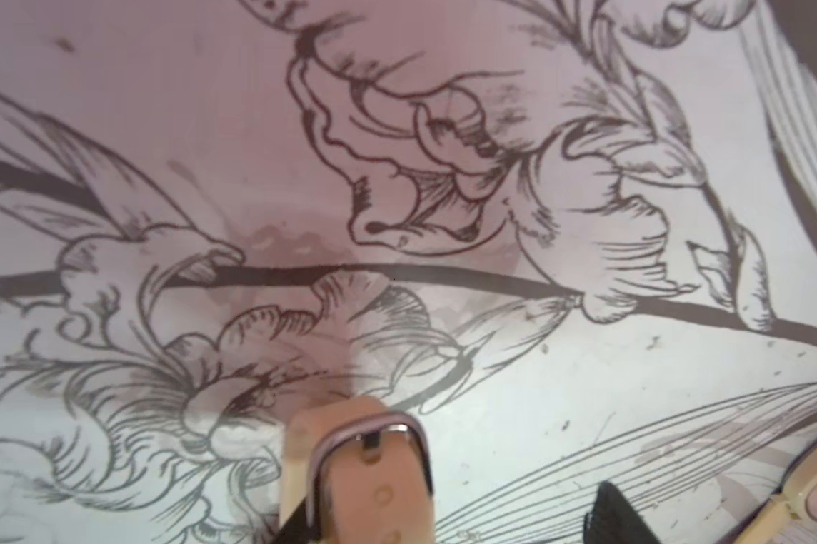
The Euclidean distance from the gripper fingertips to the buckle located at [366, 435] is 1 in.
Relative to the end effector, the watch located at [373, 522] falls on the left.
